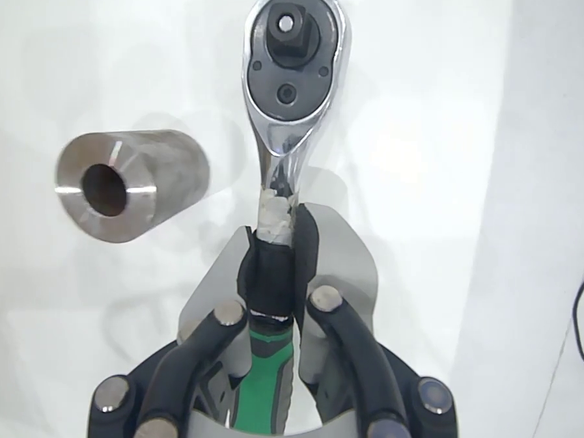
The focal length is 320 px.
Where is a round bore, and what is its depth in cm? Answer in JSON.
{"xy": [105, 190], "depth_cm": 11.1}
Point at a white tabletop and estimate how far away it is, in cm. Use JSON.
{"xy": [74, 2], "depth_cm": 13.5}
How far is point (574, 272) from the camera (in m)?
0.681
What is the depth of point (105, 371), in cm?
20.2
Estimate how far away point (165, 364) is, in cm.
7.3
